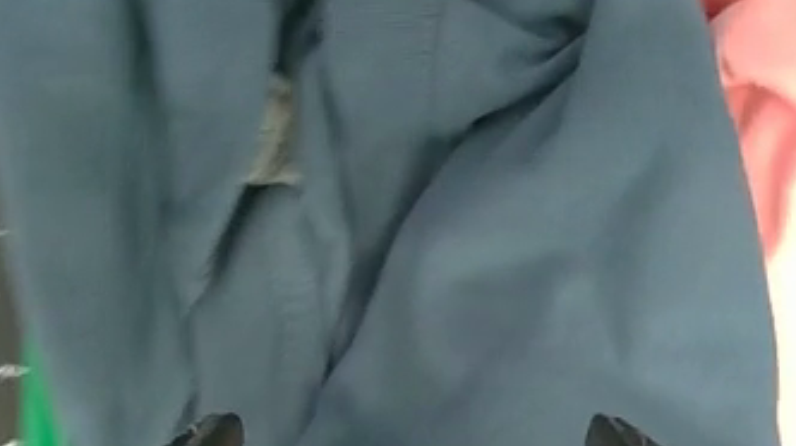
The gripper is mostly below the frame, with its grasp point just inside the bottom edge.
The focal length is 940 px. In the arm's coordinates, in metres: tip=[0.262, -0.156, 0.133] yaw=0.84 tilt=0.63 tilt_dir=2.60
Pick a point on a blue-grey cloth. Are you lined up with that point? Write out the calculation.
Blue-grey cloth: at (473, 238)
Where the gripper would land if it went straight down: (445, 355)
Gap right in the image ≈ 0.006 m
Gap up in the image ≈ 0.025 m
Image right, in the arm's axes = (cos(yaw), sin(yaw)) = (cos(0.84), sin(0.84)) = (0.667, 0.745)
Image up, in the arm's axes = (-sin(yaw), cos(yaw)) = (-0.745, 0.667)
Move = gap right × image right + gap up × image up = 0.006 × (0.667, 0.745) + 0.025 × (-0.745, 0.667) = (-0.015, 0.021) m
New position = tip + move = (0.262, -0.156) + (-0.015, 0.021) = (0.247, -0.135) m
Length of the move = √((-0.015)² + 0.021²) = 0.026 m
Lined up (within 0.02 m)? 0.026 ≥ 0.02, so no
